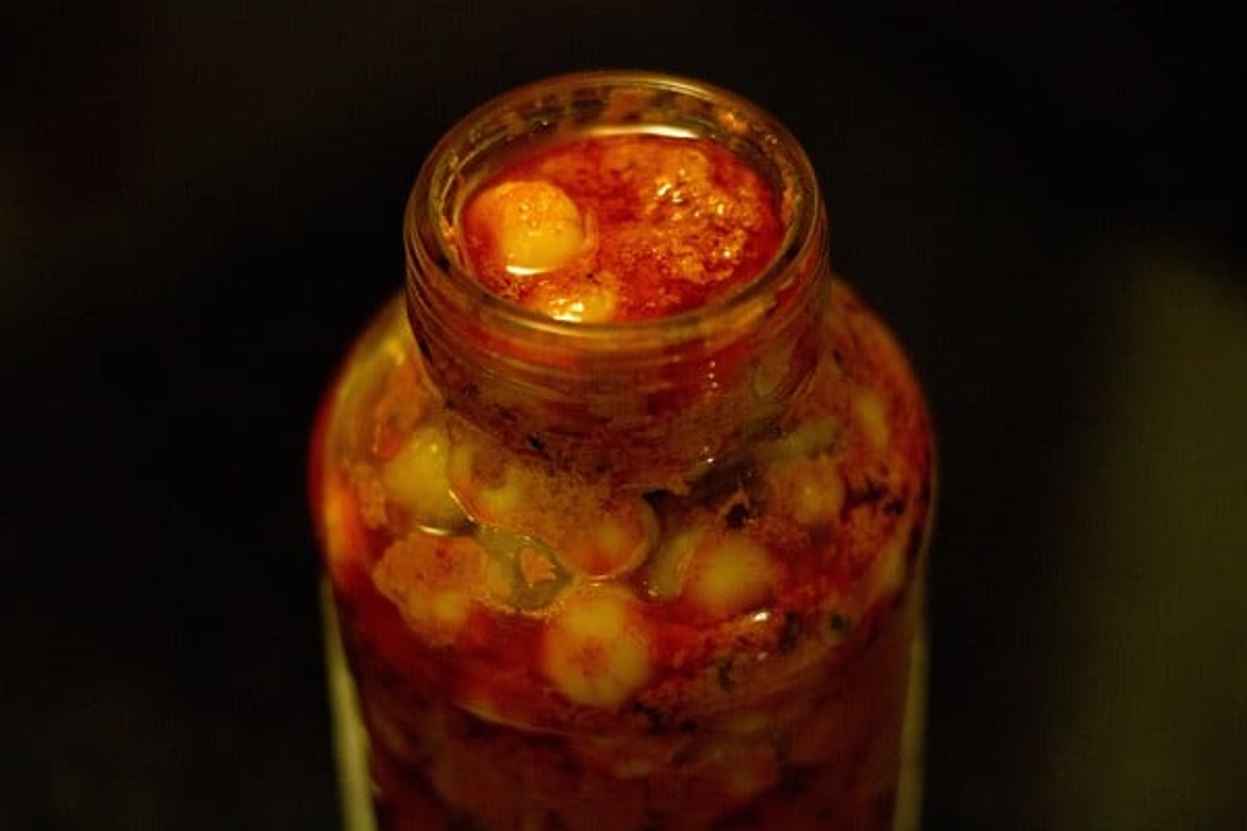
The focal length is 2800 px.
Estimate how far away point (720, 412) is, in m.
0.276
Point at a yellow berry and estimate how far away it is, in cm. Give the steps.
Location: (597, 649)
Opposite edges: (597, 586), (597, 707)
Span in pixels = 707 − 586 = 121 px
Physical span ≈ 1.2 cm
Depth = focal length × physical span ÷ span in pixels = 2800 × 1.2 ÷ 121 = 27.8 cm
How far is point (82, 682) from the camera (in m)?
0.373
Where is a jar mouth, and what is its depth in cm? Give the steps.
Location: (603, 117)
Opposite edges: (408, 208), (815, 183)
Span in pixels = √((815 − 408)² + (208 − 183)²) = 408 px
Physical span ≈ 4.2 cm
Depth = focal length × physical span ÷ span in pixels = 2800 × 4.2 ÷ 408 = 28.8 cm
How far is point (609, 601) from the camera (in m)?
0.283
